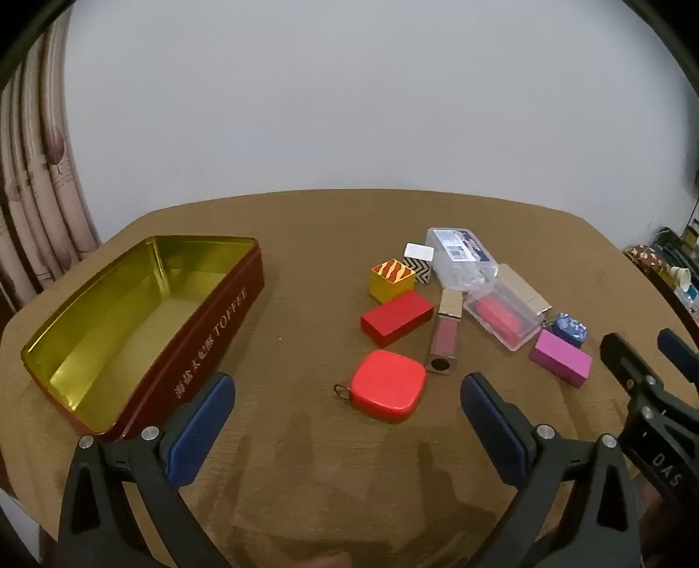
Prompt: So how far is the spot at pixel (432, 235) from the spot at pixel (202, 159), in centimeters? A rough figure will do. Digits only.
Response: 56

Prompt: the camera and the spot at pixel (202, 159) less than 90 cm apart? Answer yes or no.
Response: yes

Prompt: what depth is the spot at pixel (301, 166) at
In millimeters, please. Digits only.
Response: 536

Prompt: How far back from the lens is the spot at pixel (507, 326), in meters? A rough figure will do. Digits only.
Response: 0.20

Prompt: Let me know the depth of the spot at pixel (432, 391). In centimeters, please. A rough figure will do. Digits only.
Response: 18

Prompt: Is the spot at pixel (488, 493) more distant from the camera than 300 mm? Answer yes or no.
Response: no

